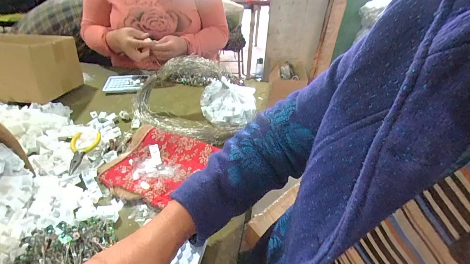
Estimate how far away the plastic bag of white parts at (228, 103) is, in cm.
61.3
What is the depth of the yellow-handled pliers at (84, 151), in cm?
49.1
